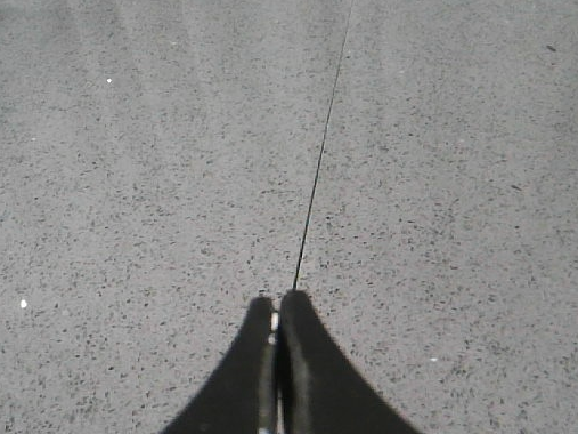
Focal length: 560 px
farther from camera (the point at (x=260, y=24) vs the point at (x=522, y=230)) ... the point at (x=260, y=24)
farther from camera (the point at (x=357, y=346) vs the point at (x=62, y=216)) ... the point at (x=62, y=216)
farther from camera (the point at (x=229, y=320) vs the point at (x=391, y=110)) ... the point at (x=391, y=110)
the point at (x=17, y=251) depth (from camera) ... 34.1 centimetres
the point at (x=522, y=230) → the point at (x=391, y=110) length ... 13.6 centimetres
